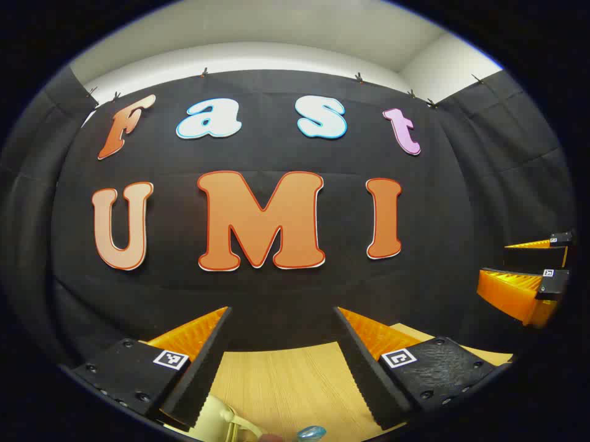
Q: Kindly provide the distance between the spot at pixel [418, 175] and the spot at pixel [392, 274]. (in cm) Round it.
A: 44 centimeters
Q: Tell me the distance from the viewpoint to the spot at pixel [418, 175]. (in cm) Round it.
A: 65 centimeters
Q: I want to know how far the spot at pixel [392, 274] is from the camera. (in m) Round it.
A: 0.61 meters
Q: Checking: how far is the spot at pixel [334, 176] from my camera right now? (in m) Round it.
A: 0.60 meters
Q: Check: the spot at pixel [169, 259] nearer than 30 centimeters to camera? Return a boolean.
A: false
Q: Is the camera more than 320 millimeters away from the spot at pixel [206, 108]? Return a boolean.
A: true
